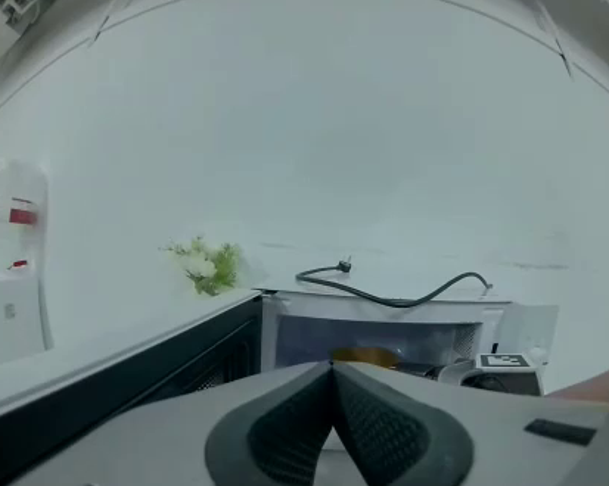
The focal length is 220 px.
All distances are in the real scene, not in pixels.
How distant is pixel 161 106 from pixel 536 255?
55.93 inches

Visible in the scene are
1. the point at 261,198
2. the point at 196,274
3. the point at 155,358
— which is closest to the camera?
the point at 155,358

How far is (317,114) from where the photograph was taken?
620 millimetres

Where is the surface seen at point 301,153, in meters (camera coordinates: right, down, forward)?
(-0.012, -0.257, 0.620)

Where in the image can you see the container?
(363, 355)

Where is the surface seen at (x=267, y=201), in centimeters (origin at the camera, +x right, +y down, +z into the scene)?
(-10.5, -11.8, 62.5)

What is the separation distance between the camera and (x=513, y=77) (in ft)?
1.772

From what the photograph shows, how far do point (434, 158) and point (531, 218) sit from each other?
0.411 meters

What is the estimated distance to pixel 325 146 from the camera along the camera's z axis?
61.3 cm

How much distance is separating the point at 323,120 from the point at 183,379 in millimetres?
683

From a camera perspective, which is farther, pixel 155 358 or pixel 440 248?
pixel 440 248

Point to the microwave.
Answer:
(305,330)

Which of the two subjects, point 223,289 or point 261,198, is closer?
point 223,289

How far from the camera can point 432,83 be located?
58.1cm

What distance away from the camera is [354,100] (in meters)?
0.609

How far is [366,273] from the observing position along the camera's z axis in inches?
22.71

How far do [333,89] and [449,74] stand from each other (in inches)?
16.79

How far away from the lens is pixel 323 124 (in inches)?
24.26

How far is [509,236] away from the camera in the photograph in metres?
0.530
